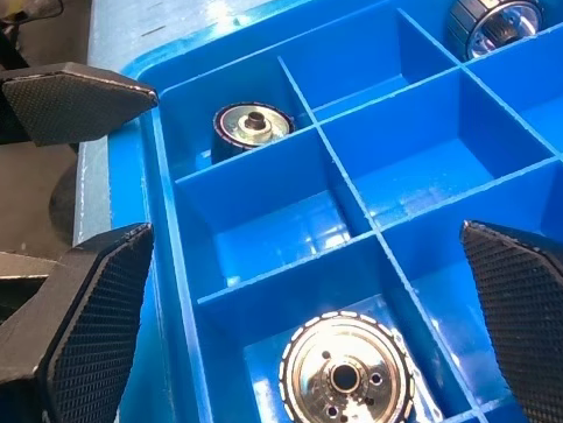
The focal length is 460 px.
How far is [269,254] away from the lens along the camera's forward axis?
0.587 feet

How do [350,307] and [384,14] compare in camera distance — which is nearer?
[350,307]

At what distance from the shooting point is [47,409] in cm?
6.0

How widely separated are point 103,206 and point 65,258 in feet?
0.438

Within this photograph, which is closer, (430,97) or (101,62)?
(430,97)

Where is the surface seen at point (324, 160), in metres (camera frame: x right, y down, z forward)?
(0.016, -0.019, 0.171)

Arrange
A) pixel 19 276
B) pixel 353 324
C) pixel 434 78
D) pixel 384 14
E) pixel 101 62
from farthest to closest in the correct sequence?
pixel 101 62
pixel 384 14
pixel 434 78
pixel 353 324
pixel 19 276

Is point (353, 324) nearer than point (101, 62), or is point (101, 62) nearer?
point (353, 324)

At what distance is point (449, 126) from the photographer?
182mm

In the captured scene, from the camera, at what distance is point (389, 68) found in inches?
8.27

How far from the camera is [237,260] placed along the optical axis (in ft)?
0.588

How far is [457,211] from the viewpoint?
5.49 inches

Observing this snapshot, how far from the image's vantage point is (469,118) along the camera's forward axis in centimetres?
17.4

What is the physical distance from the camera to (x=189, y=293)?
0.423 feet

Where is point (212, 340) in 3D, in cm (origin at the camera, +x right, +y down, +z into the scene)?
(-2.0, 3.7, 13.3)

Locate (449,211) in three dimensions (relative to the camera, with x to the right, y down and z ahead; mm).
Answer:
(49, 0, 138)

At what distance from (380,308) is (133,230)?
0.303 ft

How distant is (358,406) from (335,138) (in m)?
0.089

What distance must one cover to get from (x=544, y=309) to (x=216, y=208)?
0.390ft

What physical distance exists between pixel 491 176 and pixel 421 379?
81 millimetres

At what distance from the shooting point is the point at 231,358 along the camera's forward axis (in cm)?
14.3

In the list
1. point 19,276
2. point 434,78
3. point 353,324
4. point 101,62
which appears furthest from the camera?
point 101,62
